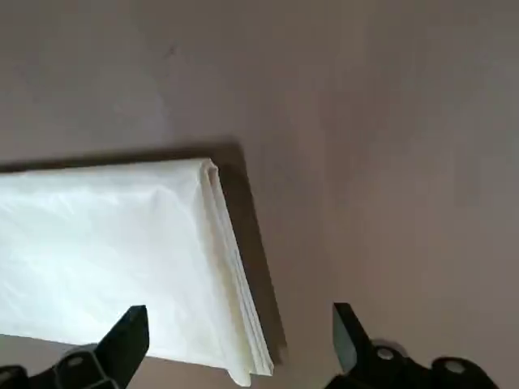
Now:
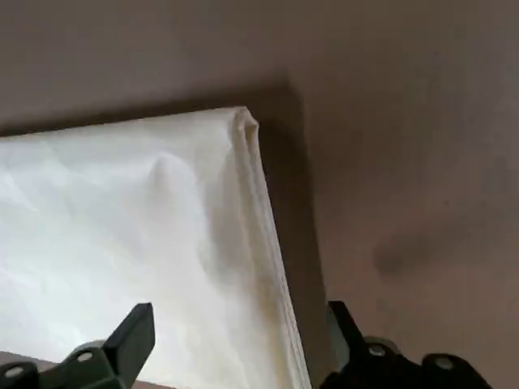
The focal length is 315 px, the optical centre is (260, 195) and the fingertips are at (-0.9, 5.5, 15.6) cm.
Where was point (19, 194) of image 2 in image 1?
[55, 208]
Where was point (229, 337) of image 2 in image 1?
[206, 309]
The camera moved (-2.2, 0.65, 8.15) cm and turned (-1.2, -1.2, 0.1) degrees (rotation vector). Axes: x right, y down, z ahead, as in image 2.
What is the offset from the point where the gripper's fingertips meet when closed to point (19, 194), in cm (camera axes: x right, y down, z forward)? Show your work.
In image 1: (55, 208)
Lens distortion: small
Without the rotation = (55, 208) rotated by (1.2, 1.2, -0.1) degrees = (64, 202)
Disparity in x = 64 - 19 = 45 px
Pixels from centre = 64 - 260 = -196 px
Depth = (focal length * move right - pixels from centre * move ahead) / disparity = (315 * (-2.2) - (-196) * 8.15) / 45 = (-693 - (-1597.4)) / 45 = 904.4 / 45 = 20.1 cm
Right of the camera = (x - centre x) * depth / focal length = (19 - 260) * 20.1 / 315 = -15.4 cm
Down from the camera = (y - centre y) * depth / focal length = (194 - 195) * 20.1 / 315 = -0.1 cm
Offset = (right, down, depth) - fingertips = (-15.4, -0.1, 20.1) - (-0.9, 5.5, 15.6) = (-14.5, -5.6, 4.5) cm
If I closed now, would that point be between the fingertips? no
